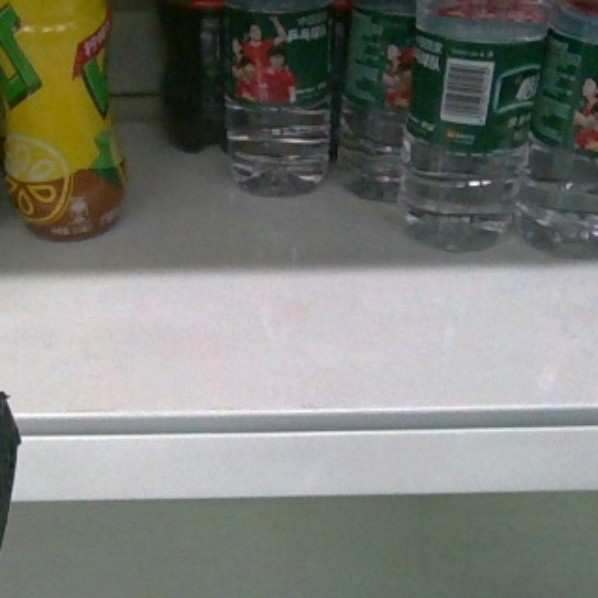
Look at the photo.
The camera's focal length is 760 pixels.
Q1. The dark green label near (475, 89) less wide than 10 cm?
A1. Yes.

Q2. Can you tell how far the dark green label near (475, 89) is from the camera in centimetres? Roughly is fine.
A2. Approx. 36 cm.

